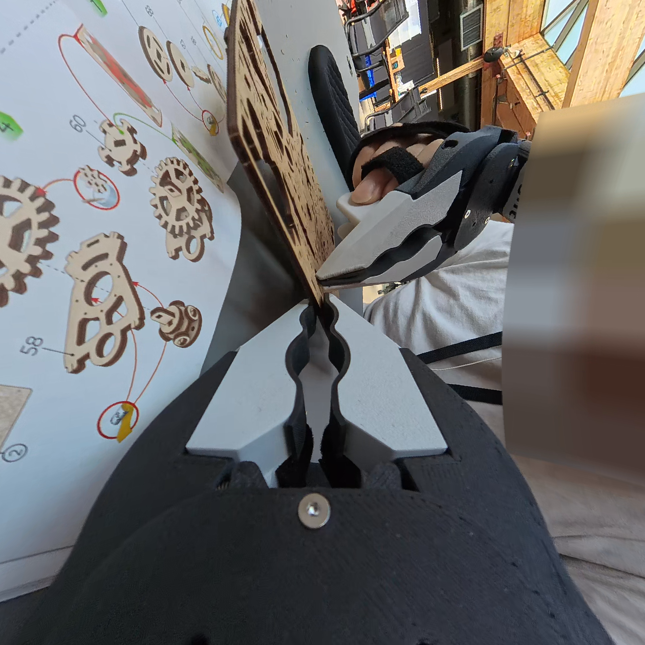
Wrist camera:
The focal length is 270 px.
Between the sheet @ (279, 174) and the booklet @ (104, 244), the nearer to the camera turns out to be the booklet.
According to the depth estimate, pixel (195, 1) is 5.6 inches from the camera.
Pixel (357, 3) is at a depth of 143.4 inches.
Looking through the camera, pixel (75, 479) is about 2.6 inches away.
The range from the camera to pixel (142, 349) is 3.1 inches.
